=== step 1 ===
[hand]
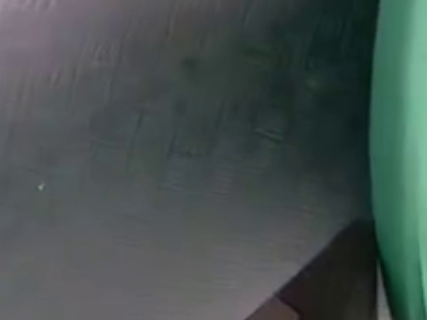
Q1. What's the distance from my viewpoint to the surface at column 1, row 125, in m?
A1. 0.135 m

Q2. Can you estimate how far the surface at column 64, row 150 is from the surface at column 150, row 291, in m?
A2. 0.038 m

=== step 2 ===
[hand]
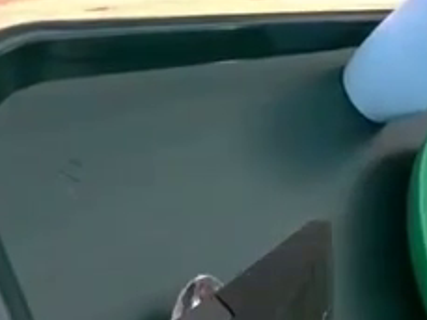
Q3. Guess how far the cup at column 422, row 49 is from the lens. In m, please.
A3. 0.349 m

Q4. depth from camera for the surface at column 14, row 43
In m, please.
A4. 0.279 m

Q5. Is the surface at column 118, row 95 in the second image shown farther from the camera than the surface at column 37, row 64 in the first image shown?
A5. Yep

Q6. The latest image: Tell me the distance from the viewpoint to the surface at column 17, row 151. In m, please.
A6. 0.284 m

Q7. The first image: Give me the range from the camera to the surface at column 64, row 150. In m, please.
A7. 0.138 m

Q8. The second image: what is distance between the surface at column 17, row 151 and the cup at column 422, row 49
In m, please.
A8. 0.225 m

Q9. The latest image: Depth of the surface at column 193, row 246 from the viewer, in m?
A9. 0.305 m

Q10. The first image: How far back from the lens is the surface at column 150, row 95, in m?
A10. 0.138 m

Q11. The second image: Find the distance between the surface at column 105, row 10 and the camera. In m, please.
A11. 0.343 m

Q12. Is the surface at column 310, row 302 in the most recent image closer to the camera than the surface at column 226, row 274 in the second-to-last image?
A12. Yep

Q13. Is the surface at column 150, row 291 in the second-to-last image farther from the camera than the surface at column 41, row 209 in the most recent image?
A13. Nope

